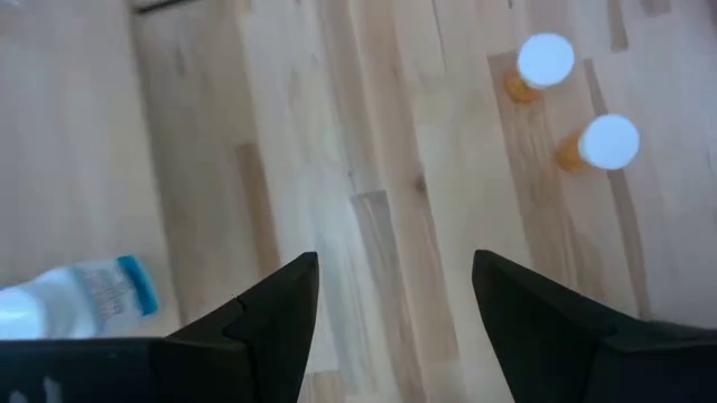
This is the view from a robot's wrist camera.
Planning a pinch grasp on the white cap at (546, 56): how wide is it? Roughly is fine. Answer: About 5 cm
Estimate the camera's range to the white bottle at (87, 300). Roughly is fine. Answer: About 21 cm
Find the depth of the white cap at (546, 56). Roughly is fine. Answer: About 31 cm
